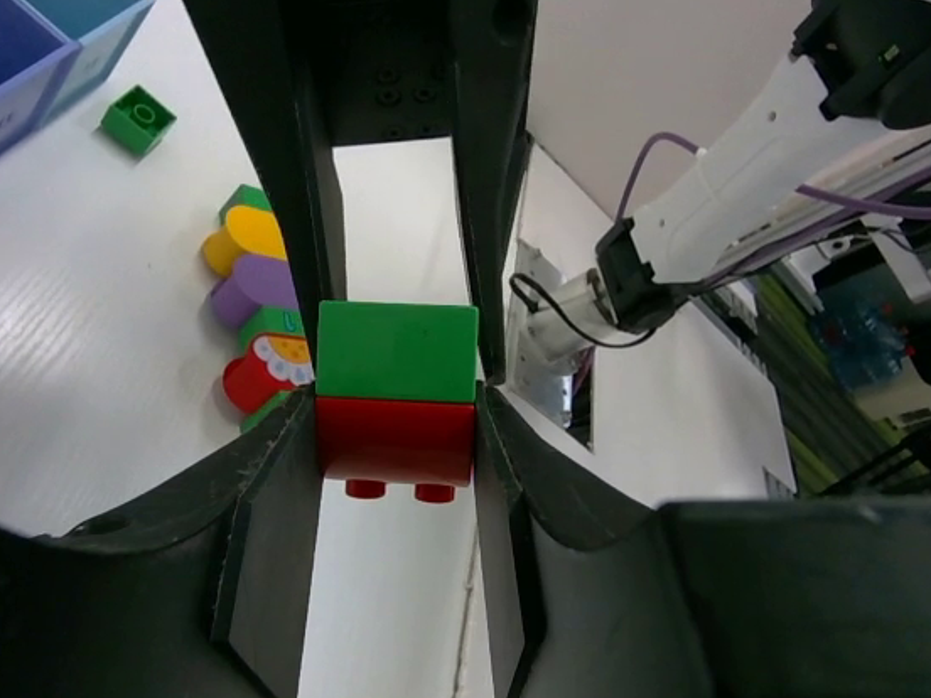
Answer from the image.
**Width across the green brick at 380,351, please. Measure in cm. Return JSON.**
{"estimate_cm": 1.9}

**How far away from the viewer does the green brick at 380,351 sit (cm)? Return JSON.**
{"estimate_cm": 13.2}

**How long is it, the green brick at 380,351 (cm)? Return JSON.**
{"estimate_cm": 3.1}

